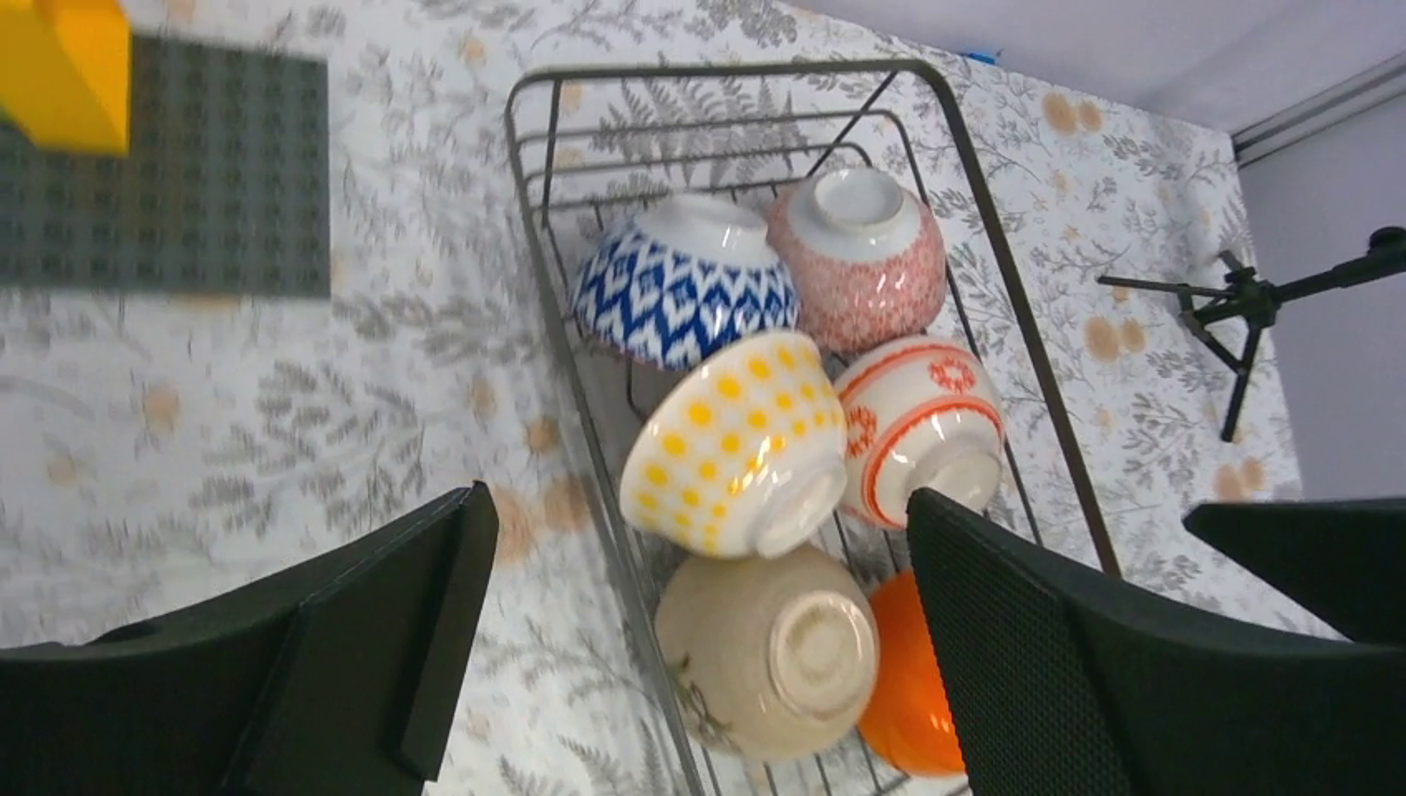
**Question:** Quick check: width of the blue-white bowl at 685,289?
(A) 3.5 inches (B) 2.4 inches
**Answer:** A

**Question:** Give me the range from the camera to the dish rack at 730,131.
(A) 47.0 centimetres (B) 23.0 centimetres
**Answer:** A

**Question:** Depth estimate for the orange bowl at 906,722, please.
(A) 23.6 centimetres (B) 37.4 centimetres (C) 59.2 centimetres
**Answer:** B

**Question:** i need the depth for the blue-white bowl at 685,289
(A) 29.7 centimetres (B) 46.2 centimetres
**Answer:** A

